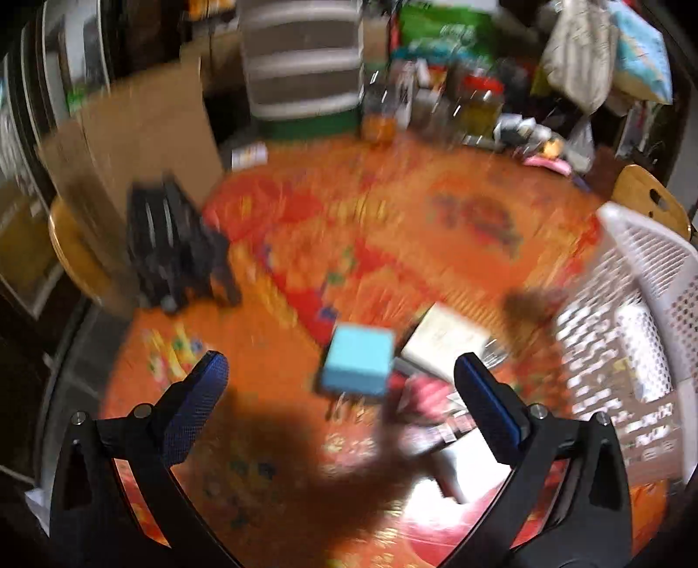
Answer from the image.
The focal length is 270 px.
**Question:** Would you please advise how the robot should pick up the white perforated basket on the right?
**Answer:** Grip its rim gently and lift slowly, please.

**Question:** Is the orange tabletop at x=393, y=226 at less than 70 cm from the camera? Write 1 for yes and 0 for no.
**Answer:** 1

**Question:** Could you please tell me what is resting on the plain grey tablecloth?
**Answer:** The table covering is actually orange and red with a colourful pattern rather than plain grey, and various items are resting on it, including a small light-blue block.

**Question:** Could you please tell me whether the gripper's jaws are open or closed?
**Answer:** The gripper's jaws are open, with a wide gap between them.

